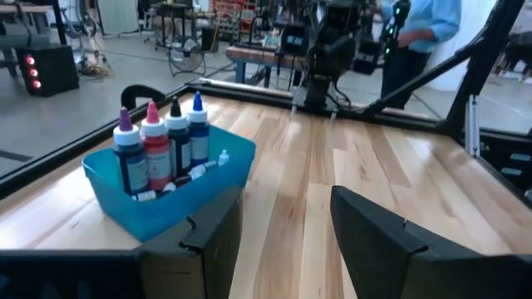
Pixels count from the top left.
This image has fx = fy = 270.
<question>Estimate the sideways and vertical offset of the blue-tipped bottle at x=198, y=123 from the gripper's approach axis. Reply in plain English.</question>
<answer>The alignment correction needed for the blue-tipped bottle at x=198, y=123 in the gripper frame is 11.3cm left and 3.8cm down.</answer>
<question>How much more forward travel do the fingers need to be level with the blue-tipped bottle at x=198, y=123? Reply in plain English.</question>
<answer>The gripper's remaining advance to be level with the blue-tipped bottle at x=198, y=123 is 28.6cm.</answer>
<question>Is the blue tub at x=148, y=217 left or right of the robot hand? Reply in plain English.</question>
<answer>Horizontally, the blue tub at x=148, y=217 is offset from the gripper to the left.</answer>
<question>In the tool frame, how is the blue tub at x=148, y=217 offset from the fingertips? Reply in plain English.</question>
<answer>The fingertips will meet the blue tub at x=148, y=217 after a gripper-frame move of 12.7cm left, 9.3cm down and 12.6cm forward.</answer>
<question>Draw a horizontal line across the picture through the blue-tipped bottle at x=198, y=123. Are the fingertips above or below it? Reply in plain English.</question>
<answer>In the picture, the fingertips are below the blue-tipped bottle at x=198, y=123.</answer>
